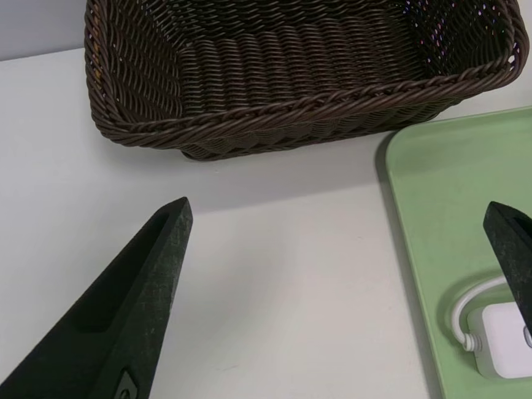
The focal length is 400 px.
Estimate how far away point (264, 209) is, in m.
0.339
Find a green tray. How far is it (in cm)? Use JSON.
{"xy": [526, 157], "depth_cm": 33.8}
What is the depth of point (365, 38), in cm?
38.3
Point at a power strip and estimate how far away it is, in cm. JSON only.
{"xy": [507, 355], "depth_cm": 25.6}
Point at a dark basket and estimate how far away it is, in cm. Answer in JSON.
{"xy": [226, 78], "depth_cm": 37.4}
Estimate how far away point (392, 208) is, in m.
0.332
